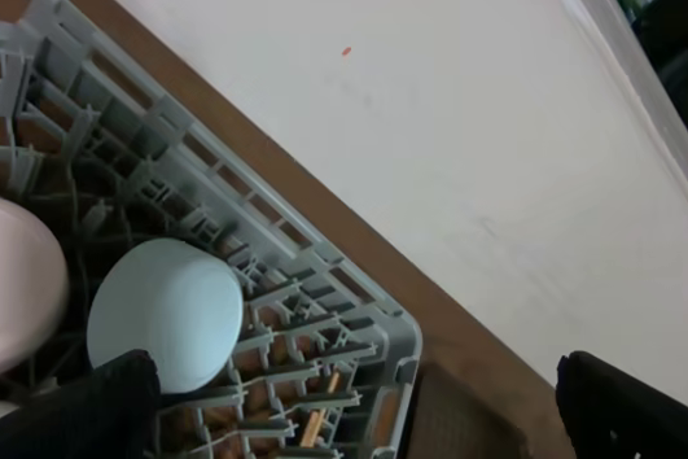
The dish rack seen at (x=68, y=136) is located 35.0 cm from the end effector's fingertips.
